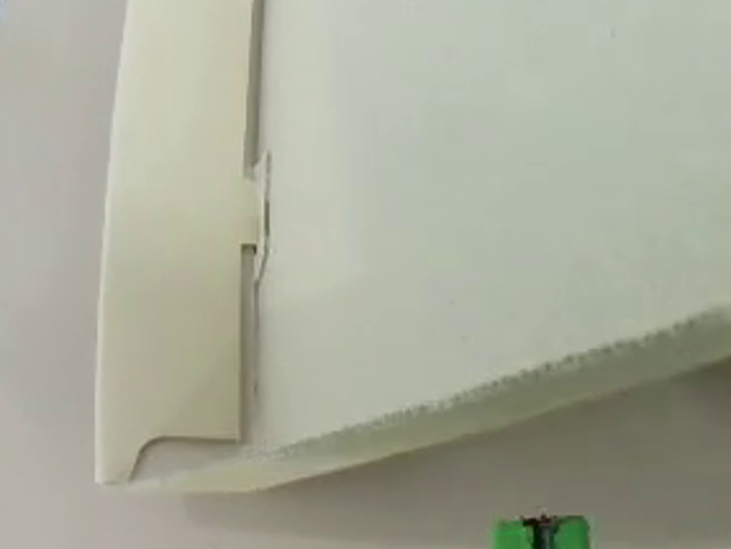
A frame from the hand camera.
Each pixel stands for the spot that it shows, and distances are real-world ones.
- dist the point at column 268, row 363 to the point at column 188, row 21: 11.5 cm
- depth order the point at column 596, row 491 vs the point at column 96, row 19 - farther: the point at column 96, row 19
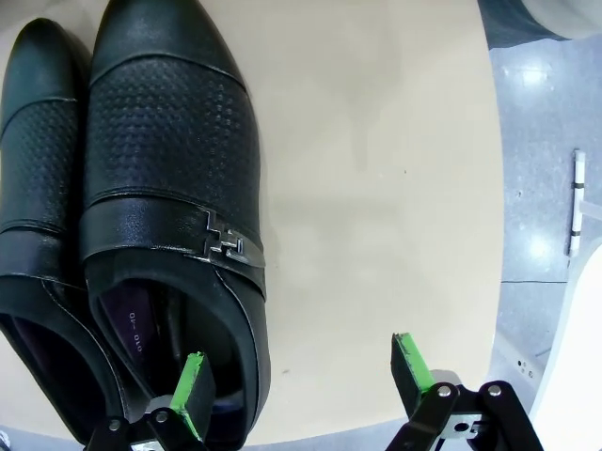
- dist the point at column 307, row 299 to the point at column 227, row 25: 18.6 cm
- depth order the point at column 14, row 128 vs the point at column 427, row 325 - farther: the point at column 427, row 325
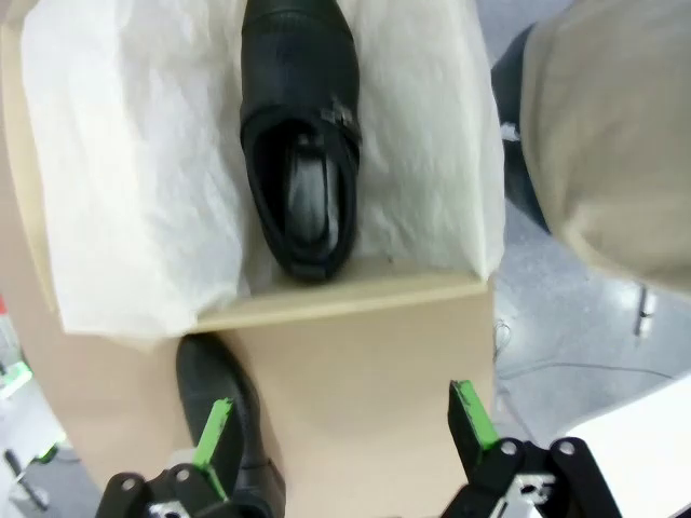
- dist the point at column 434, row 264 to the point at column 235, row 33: 26.1 cm
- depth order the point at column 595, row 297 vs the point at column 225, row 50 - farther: the point at column 595, row 297
